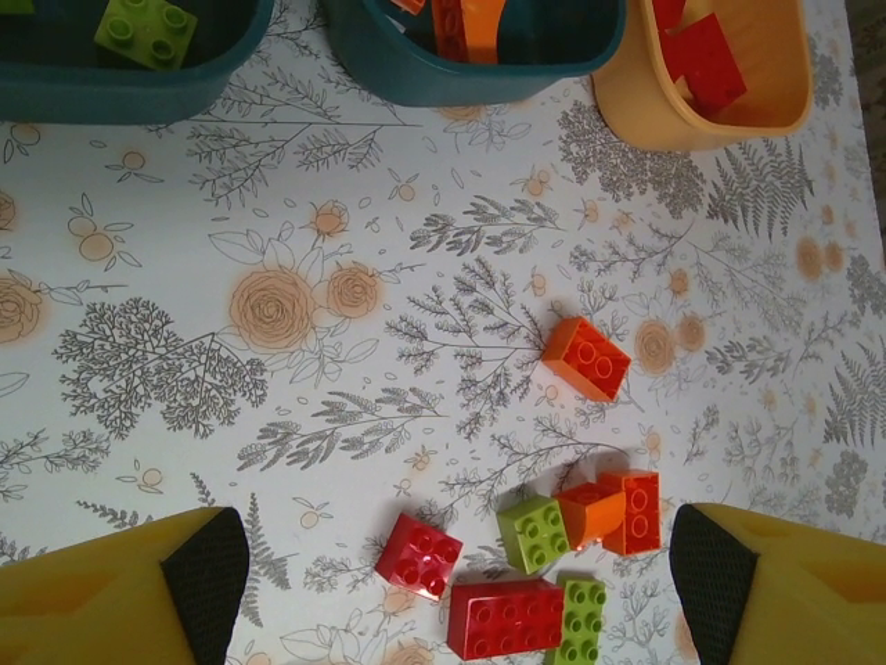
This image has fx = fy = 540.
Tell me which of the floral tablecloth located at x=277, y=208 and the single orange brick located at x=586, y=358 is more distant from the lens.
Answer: the single orange brick
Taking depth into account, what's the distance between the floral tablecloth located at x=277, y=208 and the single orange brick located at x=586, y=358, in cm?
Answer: 19.4 cm
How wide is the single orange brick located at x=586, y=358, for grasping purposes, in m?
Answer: 0.035 m
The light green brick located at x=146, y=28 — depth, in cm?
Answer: 22.4 cm
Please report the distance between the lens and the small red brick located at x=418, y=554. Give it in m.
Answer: 0.267 m
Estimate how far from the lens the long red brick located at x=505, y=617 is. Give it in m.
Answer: 0.283 m
